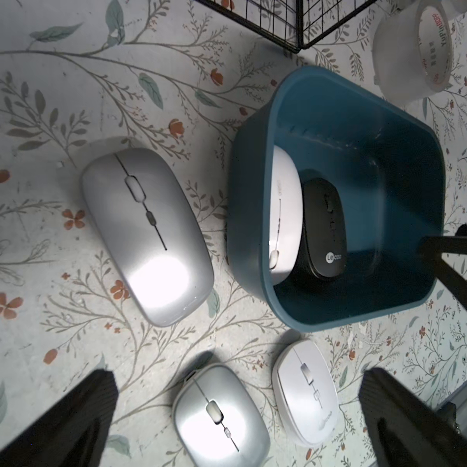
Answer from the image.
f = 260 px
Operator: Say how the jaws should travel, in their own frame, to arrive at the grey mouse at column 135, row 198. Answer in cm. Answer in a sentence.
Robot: Using the gripper's own axes, the move from the fingertips to the grey mouse at column 135, row 198 is 5.8 centimetres to the left, 3.6 centimetres up and 8.3 centimetres forward.
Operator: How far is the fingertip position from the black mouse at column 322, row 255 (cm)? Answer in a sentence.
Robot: The black mouse at column 322, row 255 is located 15.6 centimetres from the end effector's fingertips.
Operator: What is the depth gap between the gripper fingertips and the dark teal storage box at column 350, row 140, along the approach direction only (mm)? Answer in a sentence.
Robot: Depth-wise, along the approach, the dark teal storage box at column 350, row 140 lies in front of the fingers by 218 millimetres.
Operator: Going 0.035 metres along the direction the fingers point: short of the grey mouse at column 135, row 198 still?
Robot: yes
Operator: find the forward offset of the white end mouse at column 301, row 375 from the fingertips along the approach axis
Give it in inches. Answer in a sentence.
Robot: The approach-axis offset between the TCP and the white end mouse at column 301, row 375 is 3.6 inches.
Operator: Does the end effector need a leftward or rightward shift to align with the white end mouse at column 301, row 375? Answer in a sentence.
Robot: To bring the tool in line with the white end mouse at column 301, row 375, nudge it right.
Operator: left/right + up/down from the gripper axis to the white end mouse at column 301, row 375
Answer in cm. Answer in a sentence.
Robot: To center the white end mouse at column 301, row 375 on the tool axis, the gripper moves 6.0 centimetres to the right and 12.3 centimetres down.
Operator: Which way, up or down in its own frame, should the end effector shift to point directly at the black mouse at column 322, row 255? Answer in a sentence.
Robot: To aim directly at the black mouse at column 322, row 255, the end effector must shift, in its own frame, down.
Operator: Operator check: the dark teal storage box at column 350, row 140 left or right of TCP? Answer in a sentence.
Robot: Horizontally, the dark teal storage box at column 350, row 140 is offset from the gripper to the right.
